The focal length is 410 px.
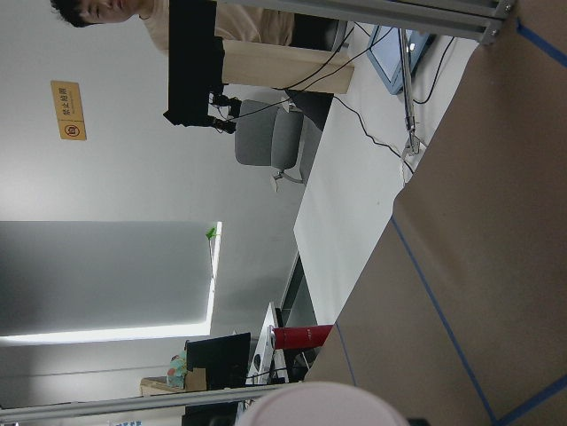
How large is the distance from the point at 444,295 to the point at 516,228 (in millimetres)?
185

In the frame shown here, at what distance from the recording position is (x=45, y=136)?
257.9cm

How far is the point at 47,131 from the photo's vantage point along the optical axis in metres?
2.56

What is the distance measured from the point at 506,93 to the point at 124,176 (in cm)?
274.7

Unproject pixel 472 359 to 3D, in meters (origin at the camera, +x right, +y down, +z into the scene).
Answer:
(0.277, 0.218, 0.602)

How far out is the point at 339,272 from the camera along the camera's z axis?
1.33 m

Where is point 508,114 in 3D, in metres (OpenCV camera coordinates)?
(0.296, -0.128, 0.542)

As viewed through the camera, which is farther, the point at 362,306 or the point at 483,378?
the point at 362,306

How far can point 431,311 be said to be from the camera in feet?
2.29

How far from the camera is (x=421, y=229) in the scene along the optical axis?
0.73 meters

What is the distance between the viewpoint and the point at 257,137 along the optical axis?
2641 millimetres

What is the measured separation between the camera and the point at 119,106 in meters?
2.54

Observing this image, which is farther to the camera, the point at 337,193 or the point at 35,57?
the point at 35,57

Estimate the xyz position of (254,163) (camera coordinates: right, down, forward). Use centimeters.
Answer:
(-19.9, -31.9, 273.2)

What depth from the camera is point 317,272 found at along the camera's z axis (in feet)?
5.01

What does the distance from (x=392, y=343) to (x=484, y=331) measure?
27.0 cm

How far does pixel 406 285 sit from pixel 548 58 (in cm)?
44.2

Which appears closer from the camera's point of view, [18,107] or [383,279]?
[383,279]

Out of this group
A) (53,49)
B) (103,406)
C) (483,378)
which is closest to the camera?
(483,378)

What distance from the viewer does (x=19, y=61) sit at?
7.429 feet

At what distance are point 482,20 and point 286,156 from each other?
215.9 cm

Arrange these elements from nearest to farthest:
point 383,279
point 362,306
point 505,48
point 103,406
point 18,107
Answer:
1. point 505,48
2. point 383,279
3. point 362,306
4. point 103,406
5. point 18,107

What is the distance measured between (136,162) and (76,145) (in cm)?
38.4
